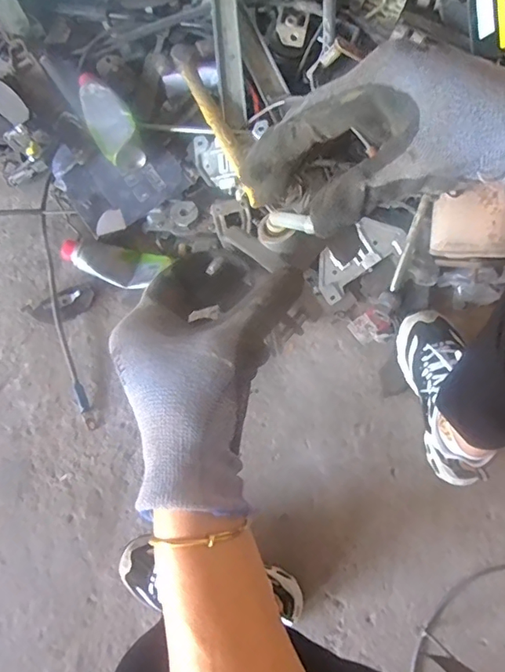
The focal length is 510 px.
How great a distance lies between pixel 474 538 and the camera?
2.502ft

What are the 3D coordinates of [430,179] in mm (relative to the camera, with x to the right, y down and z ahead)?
(87, -77, 248)

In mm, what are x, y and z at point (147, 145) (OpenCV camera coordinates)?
(-177, -323, 854)

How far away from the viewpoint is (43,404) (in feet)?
2.68

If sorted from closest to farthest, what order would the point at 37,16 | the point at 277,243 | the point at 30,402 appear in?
1. the point at 277,243
2. the point at 30,402
3. the point at 37,16

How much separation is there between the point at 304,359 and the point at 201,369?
0.60m

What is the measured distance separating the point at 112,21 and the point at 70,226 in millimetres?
397

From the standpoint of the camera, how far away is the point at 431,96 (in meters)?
0.23

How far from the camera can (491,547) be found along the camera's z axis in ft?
2.49

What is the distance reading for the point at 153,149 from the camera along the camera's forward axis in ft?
2.81

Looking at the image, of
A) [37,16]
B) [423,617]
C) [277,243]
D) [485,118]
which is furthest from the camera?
[37,16]

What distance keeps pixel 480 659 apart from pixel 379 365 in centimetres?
44.3

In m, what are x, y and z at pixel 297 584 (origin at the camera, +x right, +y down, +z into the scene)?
(0.065, 0.361, 0.731)

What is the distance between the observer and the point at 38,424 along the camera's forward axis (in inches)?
31.89

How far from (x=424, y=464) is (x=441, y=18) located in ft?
2.43

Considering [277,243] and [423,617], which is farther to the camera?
[423,617]

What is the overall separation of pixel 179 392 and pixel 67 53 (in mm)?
924

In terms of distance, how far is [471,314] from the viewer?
825mm

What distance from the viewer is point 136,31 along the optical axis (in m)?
0.91

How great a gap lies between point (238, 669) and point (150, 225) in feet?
2.46

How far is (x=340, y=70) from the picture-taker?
82.0 centimetres

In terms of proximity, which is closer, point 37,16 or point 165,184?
point 165,184

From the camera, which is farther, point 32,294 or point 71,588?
point 32,294
